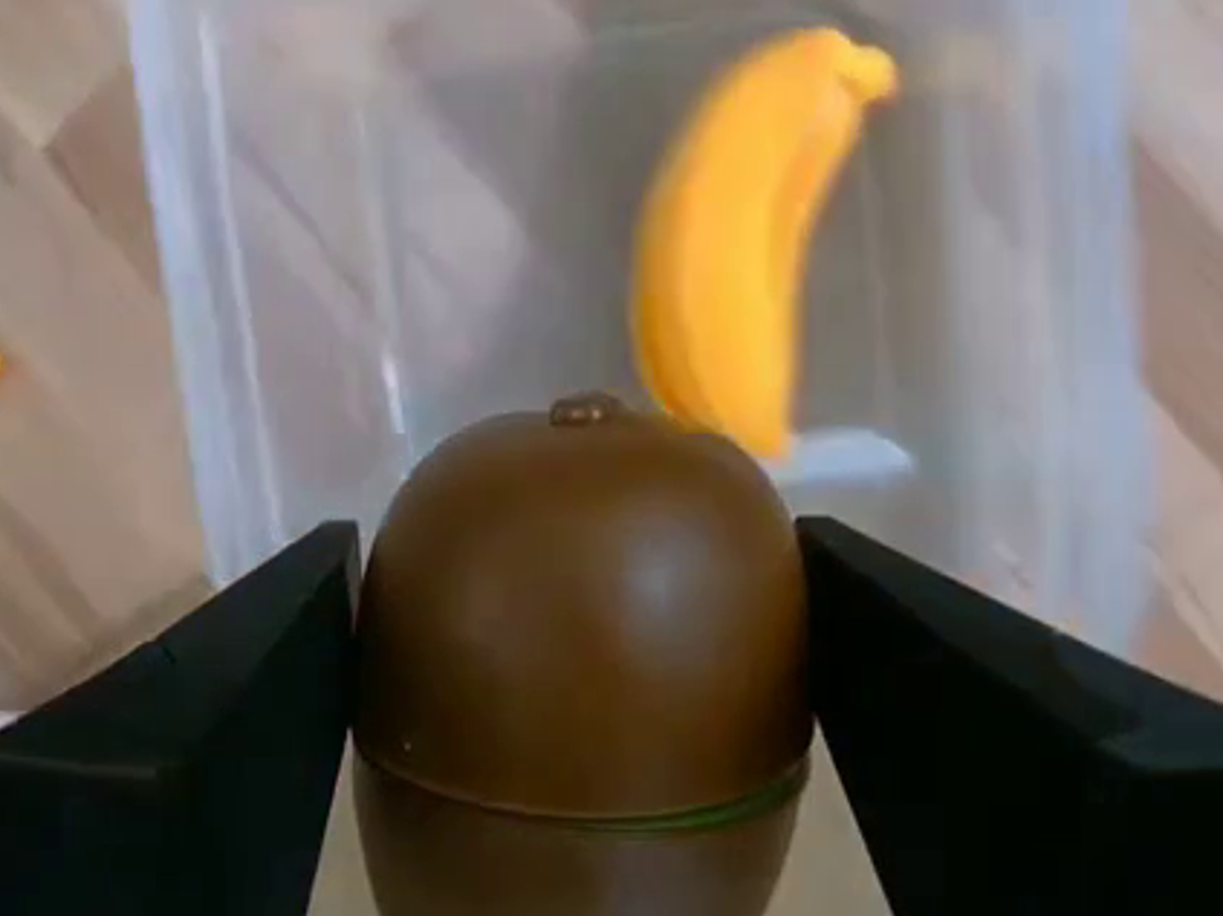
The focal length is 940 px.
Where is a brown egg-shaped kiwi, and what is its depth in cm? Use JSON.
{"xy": [585, 596], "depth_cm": 8.1}
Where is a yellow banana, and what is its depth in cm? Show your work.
Pixel: (758, 151)
Edges: (647, 197), (808, 246)
Apparent size = √((808 − 647)² + (246 − 197)²) = 168 px
True size ≈ 3.7 cm
Depth = focal length × true size / apparent size = 940 × 3.7 / 168 = 20.7 cm
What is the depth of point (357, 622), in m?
0.096
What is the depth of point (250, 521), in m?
0.265
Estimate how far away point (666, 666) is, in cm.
8.1
